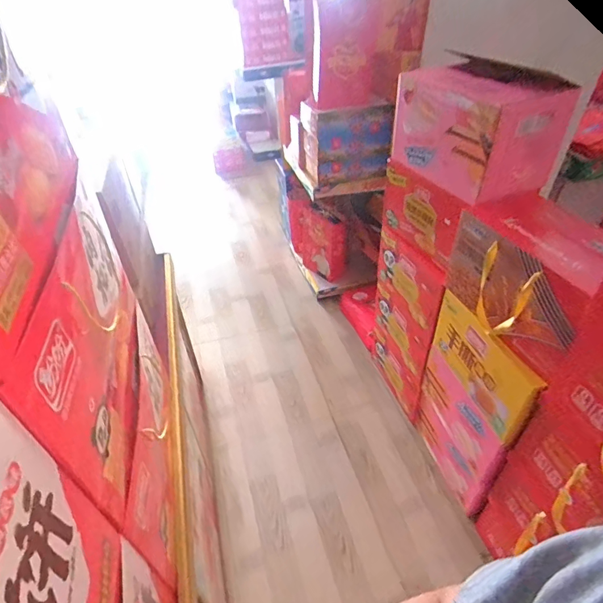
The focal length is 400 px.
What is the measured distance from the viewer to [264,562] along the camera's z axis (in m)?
1.29

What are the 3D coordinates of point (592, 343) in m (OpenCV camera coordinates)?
(0.516, 0.075, 0.712)

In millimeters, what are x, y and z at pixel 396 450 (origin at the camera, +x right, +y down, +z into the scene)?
(360, 567, 1526)

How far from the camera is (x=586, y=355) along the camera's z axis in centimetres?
72.9

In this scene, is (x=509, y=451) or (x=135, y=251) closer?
(x=509, y=451)

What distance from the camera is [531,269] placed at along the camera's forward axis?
806mm

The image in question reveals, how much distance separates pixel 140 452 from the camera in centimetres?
60.6

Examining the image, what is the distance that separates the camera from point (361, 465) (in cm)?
149.2

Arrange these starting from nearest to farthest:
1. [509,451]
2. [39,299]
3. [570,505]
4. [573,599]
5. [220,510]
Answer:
[573,599]
[39,299]
[570,505]
[509,451]
[220,510]

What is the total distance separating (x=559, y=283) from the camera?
754mm

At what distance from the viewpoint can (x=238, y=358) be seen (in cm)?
197.3

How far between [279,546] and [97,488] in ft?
3.53

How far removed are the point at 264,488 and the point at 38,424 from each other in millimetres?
1302

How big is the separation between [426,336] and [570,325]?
561 millimetres

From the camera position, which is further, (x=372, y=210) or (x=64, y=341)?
(x=372, y=210)

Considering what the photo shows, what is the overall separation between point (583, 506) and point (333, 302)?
56.90 inches

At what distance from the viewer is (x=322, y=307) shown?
2126 millimetres

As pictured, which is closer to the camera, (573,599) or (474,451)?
(573,599)

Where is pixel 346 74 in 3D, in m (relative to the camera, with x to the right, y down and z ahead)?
(0.171, -0.872, 1.538)

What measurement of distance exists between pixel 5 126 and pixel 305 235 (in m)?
1.79

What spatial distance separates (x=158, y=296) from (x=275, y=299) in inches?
44.31

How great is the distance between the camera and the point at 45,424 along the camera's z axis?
1.182ft

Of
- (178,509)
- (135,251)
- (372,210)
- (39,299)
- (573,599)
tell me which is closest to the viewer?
(573,599)
